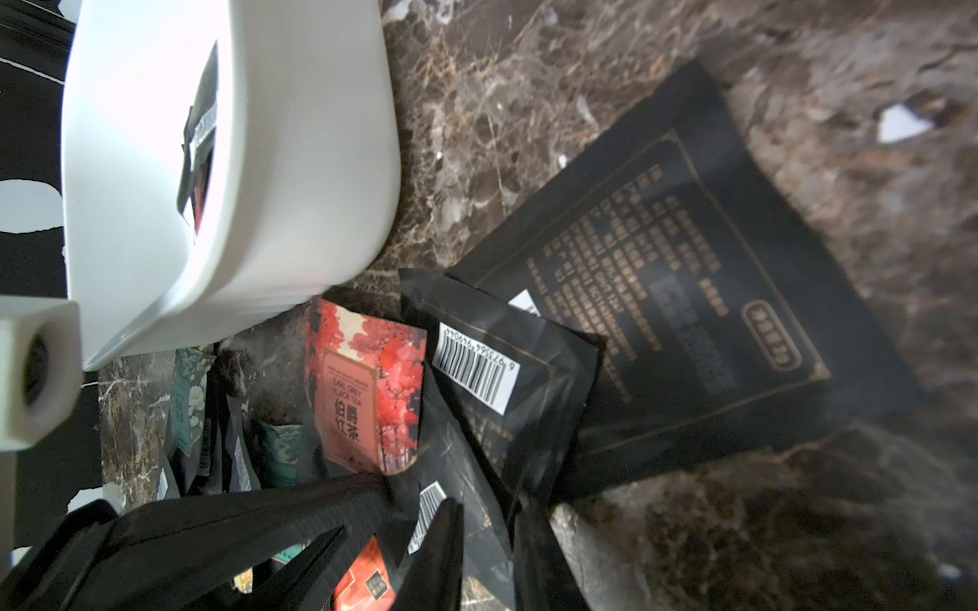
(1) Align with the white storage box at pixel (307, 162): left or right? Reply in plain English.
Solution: Left, no doubt.
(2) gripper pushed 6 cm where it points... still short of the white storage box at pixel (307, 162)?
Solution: nope
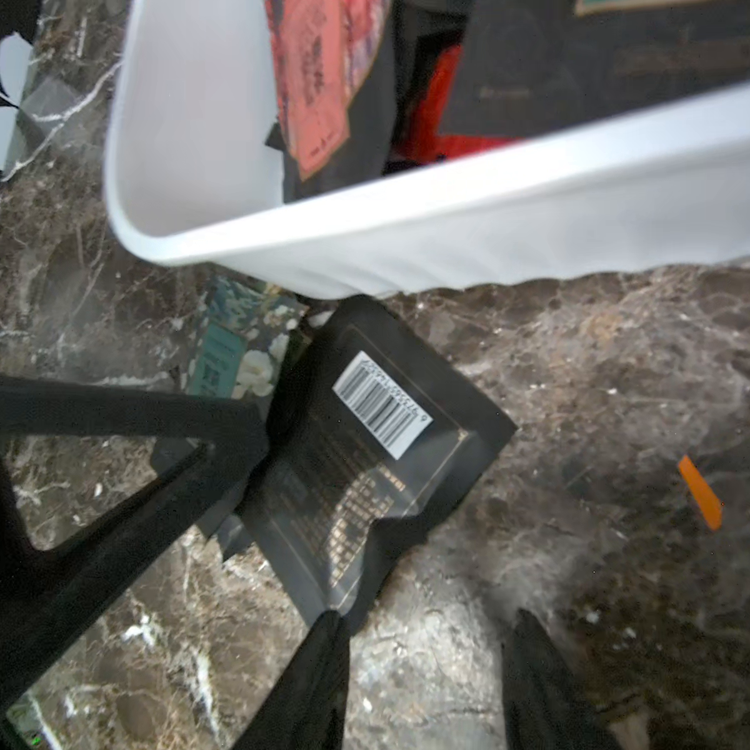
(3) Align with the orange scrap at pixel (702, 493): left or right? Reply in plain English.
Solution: Right, no doubt.
